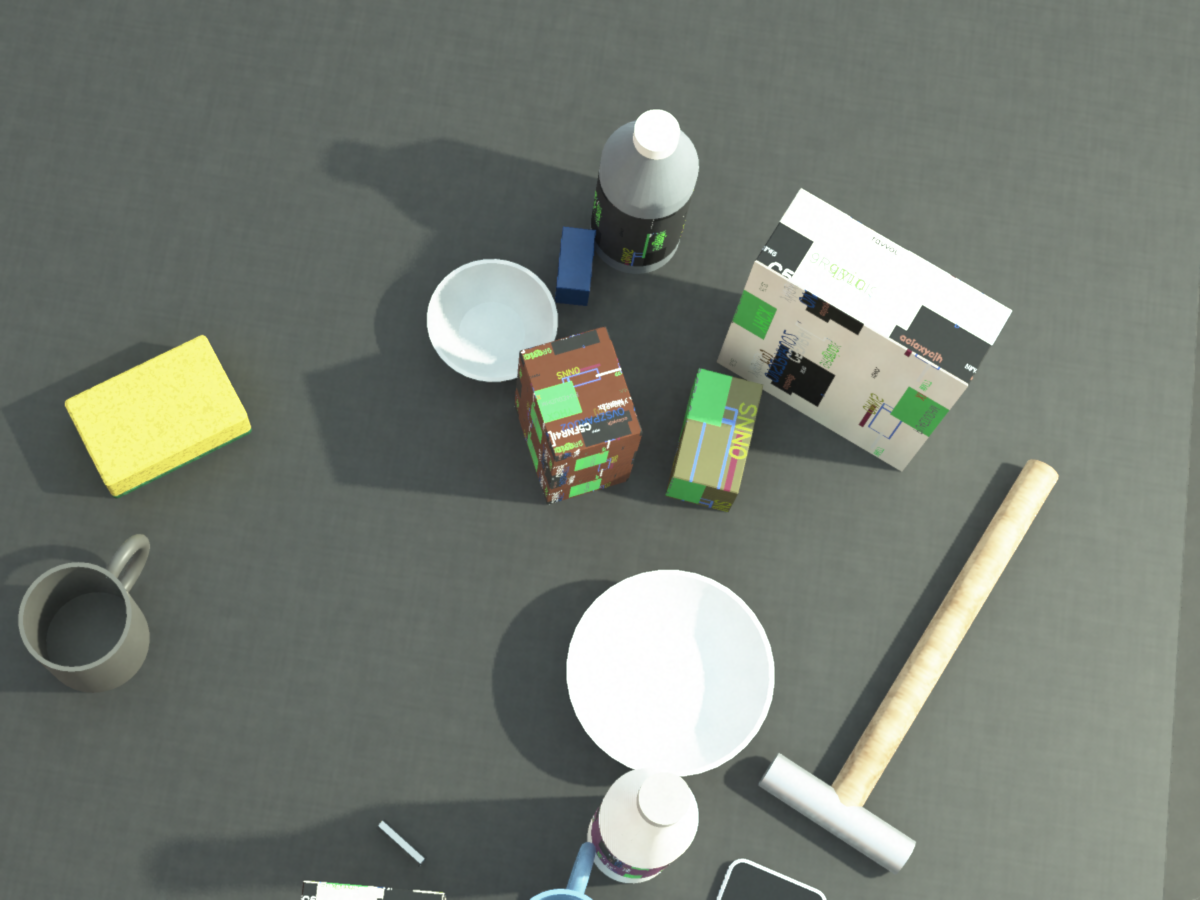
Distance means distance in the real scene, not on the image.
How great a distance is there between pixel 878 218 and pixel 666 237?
0.602ft

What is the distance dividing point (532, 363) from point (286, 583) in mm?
241

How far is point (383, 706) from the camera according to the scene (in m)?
1.382

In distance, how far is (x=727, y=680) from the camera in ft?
4.577

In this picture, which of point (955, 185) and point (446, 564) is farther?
point (955, 185)

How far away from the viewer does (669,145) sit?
52.33 inches

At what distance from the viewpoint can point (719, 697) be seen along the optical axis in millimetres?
1394

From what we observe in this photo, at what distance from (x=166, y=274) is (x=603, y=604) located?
40.5 centimetres

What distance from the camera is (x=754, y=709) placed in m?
1.367

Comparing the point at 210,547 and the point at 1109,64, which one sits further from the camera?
the point at 1109,64

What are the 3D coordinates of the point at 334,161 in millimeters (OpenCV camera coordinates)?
(-198, -216, 1496)

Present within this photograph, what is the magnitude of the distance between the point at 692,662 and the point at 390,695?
211 mm

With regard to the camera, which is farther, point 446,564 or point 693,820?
point 446,564

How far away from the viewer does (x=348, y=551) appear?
141.2 centimetres

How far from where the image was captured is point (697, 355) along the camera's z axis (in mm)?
1472

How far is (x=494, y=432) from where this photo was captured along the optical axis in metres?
1.444

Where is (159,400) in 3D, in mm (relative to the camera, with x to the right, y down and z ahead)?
(-307, -35, 1395)
